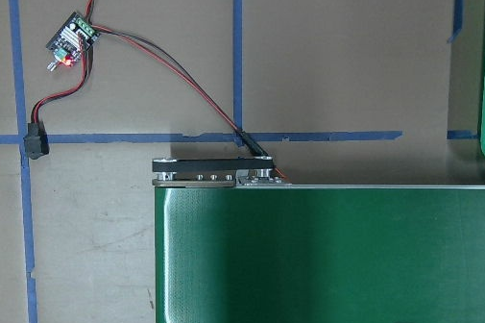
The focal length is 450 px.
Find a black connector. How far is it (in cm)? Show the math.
Location: (36, 141)
Endpoints: (33, 123), (38, 158)
Size in pixels = √((38 - 33)² + (158 - 123)²) = 35 px
True size ≈ 3.7 cm
Depth = focal length · true size / size in pixels = 450 · 3.7 / 35 = 47.6 cm
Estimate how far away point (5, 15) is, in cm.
47.6
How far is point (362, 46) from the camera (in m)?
0.49
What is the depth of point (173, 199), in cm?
42.9
